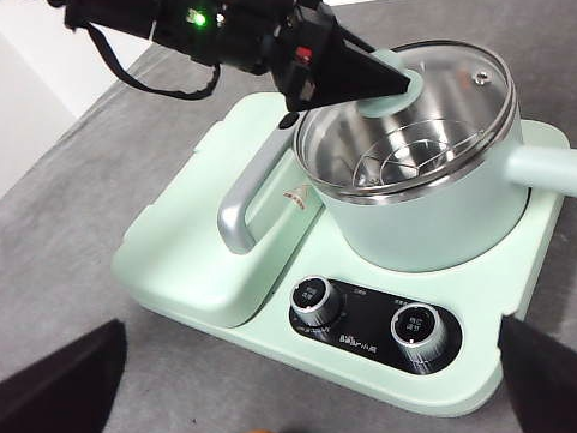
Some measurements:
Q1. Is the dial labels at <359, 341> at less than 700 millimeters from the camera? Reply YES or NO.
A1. YES

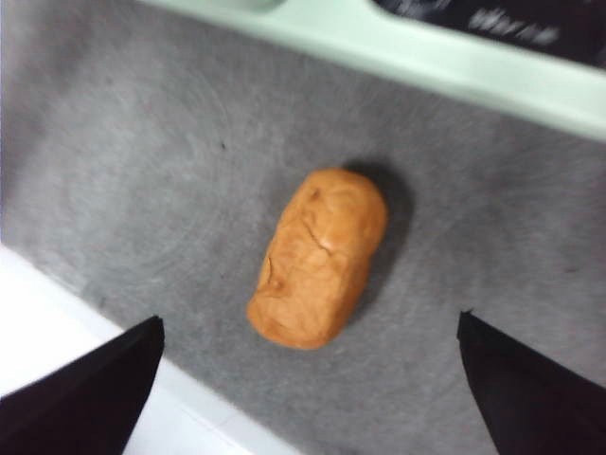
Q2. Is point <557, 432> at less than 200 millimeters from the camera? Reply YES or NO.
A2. YES

